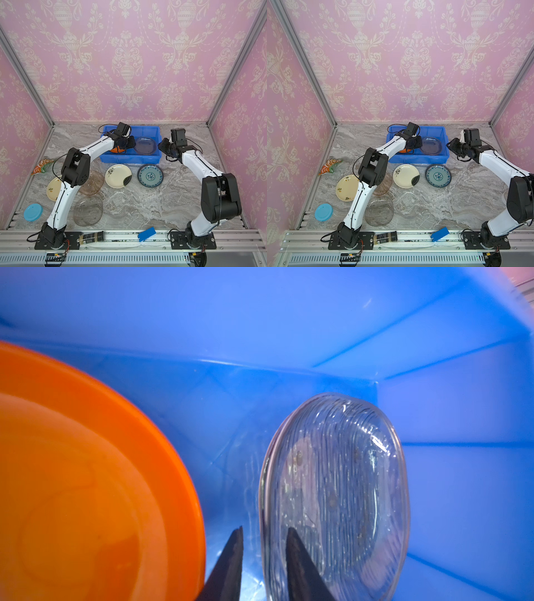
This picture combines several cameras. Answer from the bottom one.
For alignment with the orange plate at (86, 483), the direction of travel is left.
